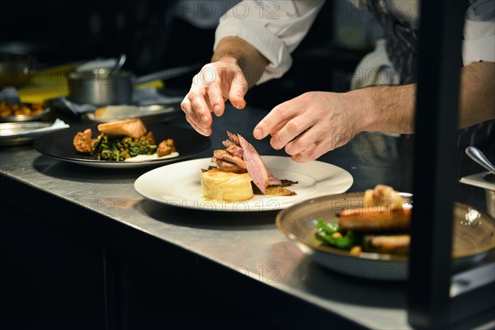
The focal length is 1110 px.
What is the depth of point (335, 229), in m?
1.233
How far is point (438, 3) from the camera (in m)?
1.080
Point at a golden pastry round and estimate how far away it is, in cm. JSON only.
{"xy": [226, 186], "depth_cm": 144.3}
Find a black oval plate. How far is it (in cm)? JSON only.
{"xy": [158, 130], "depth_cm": 185.8}
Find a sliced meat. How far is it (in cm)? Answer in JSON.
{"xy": [254, 164], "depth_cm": 147.7}
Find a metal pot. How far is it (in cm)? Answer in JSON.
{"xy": [115, 85], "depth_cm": 217.4}
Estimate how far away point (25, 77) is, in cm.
239.7
